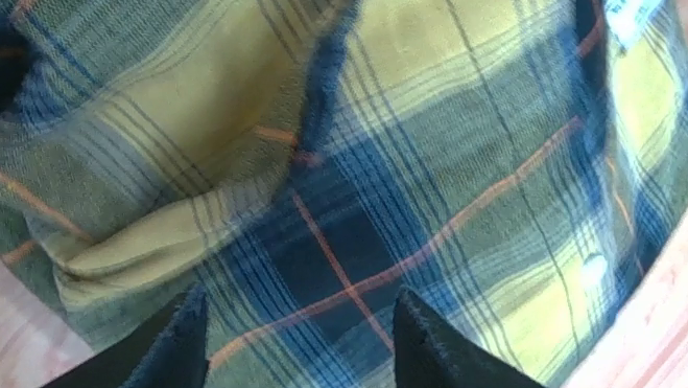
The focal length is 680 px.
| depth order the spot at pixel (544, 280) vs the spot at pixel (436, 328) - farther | The spot at pixel (544, 280). |
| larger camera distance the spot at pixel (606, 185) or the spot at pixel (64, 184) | The spot at pixel (606, 185). |
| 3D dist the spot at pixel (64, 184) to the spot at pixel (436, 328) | 10.9 cm. |
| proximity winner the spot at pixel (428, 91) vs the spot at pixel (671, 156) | The spot at pixel (428, 91). |
